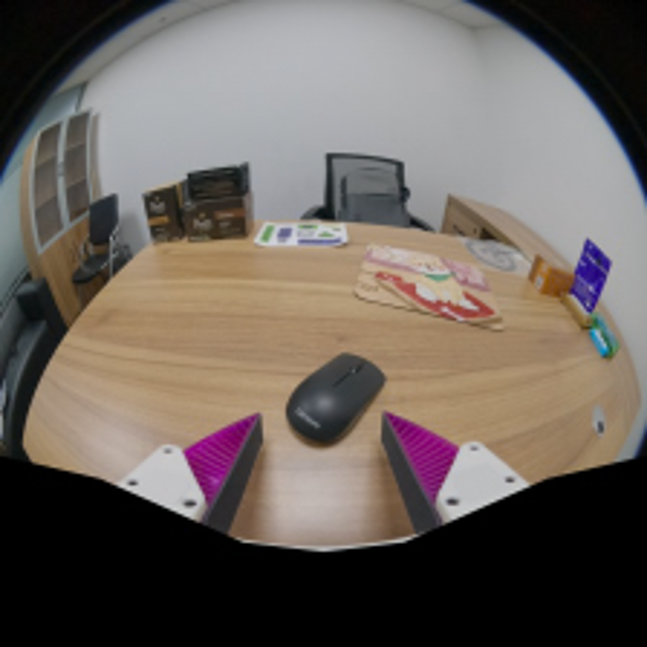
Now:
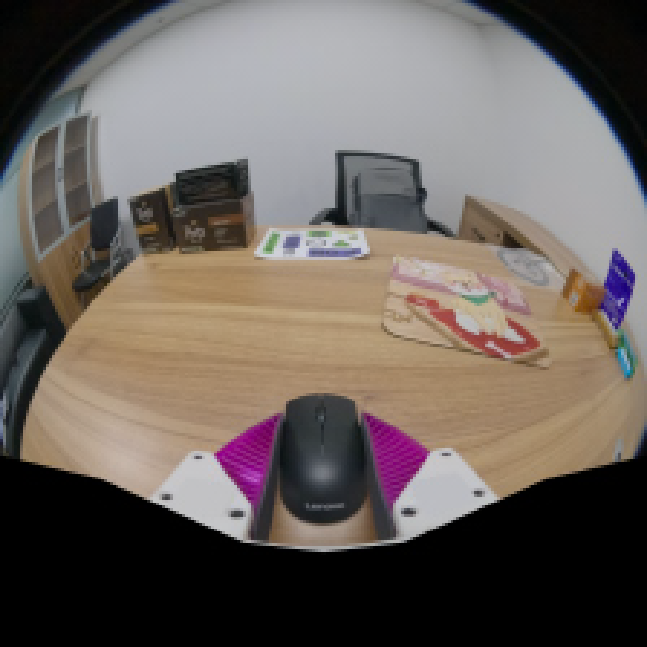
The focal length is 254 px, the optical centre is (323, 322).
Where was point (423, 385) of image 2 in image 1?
[383, 332]
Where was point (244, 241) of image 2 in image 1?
[244, 231]
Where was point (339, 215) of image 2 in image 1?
[327, 212]
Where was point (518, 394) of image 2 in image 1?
[468, 346]
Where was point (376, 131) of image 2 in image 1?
[365, 134]
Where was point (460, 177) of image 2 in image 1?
[445, 177]
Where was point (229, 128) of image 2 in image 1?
[226, 129]
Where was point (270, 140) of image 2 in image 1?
[264, 141]
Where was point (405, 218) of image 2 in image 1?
[389, 214]
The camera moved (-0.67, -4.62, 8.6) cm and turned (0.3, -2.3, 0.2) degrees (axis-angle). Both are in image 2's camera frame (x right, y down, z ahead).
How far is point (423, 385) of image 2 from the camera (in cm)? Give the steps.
Same point in image 1: (383, 332)
Lens distortion: too large to triangulate
Depth by eye ≈ 22.6 cm
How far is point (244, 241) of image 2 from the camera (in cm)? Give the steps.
Same point in image 1: (244, 231)
Lens distortion: too large to triangulate
Depth by eye ≈ 43.5 cm
